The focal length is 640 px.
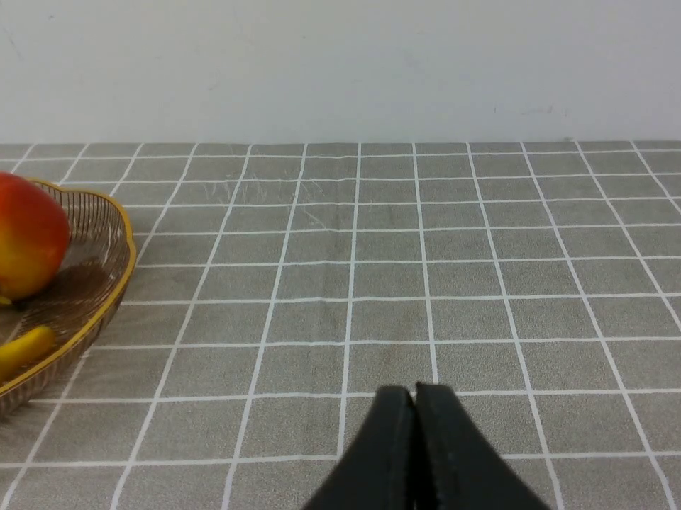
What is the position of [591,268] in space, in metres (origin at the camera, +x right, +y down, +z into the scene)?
(0.170, 0.009, 0.424)

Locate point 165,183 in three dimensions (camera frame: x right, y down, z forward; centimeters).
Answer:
(-14.3, -5.9, 54.7)

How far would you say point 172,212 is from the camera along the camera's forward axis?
0.506m

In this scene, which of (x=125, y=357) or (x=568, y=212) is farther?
(x=568, y=212)

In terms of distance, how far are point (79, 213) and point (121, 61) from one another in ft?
0.590

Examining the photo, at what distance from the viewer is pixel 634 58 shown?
54.0 centimetres

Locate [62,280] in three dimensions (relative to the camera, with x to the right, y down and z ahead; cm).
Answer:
(-17.4, 1.6, 42.1)

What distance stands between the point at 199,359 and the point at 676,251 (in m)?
0.327

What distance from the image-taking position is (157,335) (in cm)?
38.7

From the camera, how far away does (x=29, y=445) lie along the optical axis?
32.5 cm

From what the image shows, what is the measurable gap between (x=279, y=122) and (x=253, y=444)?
1.150 feet

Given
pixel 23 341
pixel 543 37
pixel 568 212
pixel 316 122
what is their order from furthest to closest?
pixel 316 122, pixel 543 37, pixel 568 212, pixel 23 341

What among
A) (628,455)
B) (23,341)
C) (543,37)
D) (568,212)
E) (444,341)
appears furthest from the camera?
(543,37)

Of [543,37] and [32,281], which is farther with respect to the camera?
[543,37]

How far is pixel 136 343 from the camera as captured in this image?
382 millimetres

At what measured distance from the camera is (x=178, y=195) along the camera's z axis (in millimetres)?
528

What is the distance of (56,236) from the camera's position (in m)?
0.389

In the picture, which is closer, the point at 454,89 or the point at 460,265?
the point at 460,265

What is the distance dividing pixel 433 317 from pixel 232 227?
6.97 inches

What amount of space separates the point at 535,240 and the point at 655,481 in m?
0.204

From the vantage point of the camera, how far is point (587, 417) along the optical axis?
318 millimetres

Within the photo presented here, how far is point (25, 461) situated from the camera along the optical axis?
317 mm

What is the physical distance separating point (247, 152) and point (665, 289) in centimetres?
36.7
